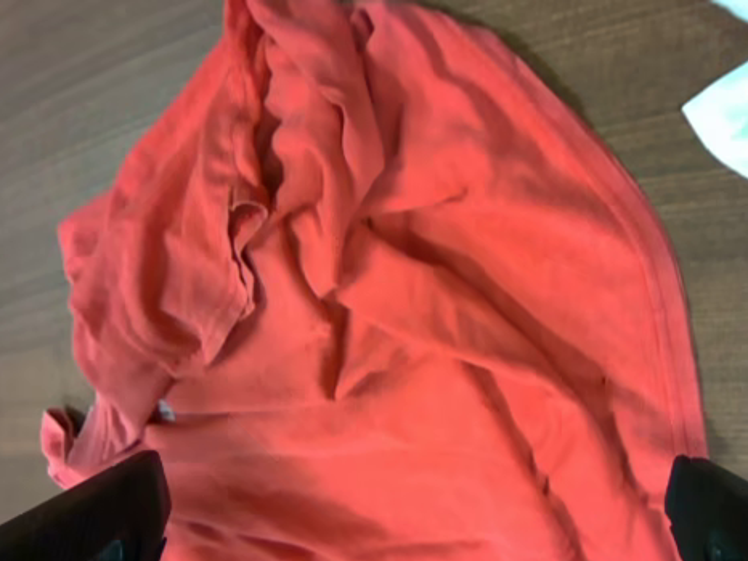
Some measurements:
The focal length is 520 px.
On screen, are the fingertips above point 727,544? yes
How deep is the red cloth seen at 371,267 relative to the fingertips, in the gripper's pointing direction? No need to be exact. 20 cm
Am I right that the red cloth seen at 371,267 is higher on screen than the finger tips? yes
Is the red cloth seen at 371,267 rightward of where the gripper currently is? no
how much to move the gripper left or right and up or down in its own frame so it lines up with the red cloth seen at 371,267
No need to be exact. left by 3 cm, then down by 4 cm
